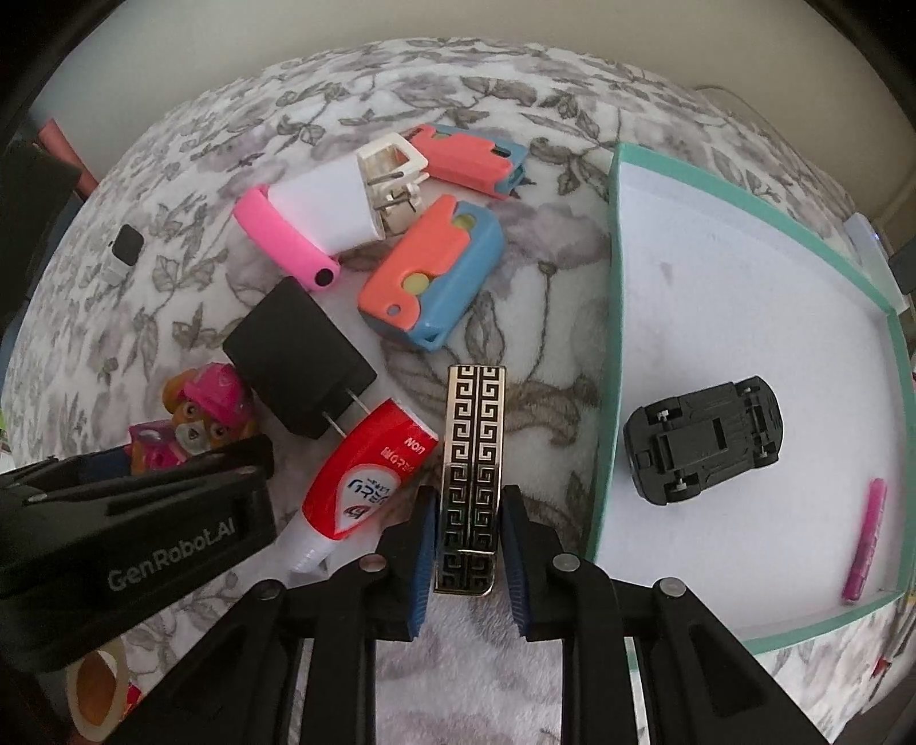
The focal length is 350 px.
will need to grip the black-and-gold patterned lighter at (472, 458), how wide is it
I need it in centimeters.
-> 2.0 cm
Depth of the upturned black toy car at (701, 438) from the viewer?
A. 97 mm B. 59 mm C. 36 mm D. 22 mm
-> A
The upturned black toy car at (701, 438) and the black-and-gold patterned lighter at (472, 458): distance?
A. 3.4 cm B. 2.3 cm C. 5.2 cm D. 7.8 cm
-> D
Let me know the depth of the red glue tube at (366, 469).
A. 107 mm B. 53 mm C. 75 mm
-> A
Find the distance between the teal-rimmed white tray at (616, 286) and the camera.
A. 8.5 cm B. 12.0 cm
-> B
